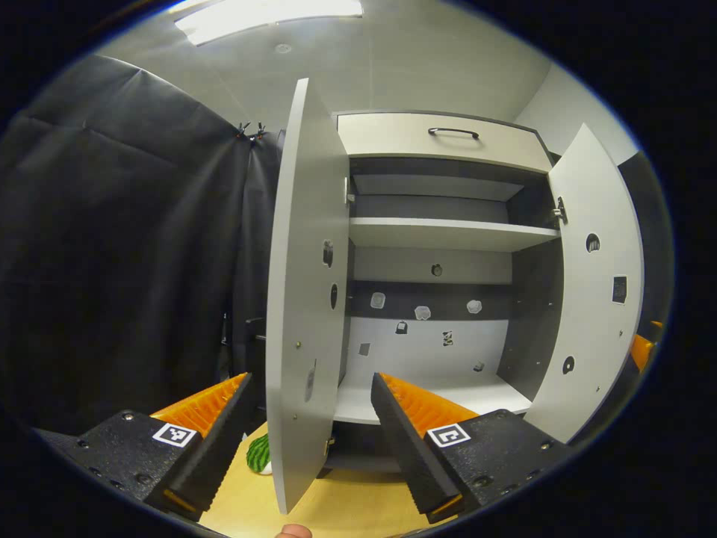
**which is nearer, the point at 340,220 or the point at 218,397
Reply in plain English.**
Of the point at 340,220 and the point at 218,397, nearest the camera position is the point at 218,397.

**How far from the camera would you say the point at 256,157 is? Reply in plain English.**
The camera sees the point at 256,157 at a depth of 28 inches.

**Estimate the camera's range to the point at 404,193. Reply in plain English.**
The point at 404,193 is at a depth of 25 inches.

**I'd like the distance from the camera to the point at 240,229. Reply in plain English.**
The estimated depth of the point at 240,229 from the camera is 27 inches.

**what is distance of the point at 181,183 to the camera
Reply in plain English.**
By my estimate, the point at 181,183 is 18 inches from the camera.

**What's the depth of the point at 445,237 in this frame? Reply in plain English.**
The point at 445,237 lies at roughly 20 inches from the camera.

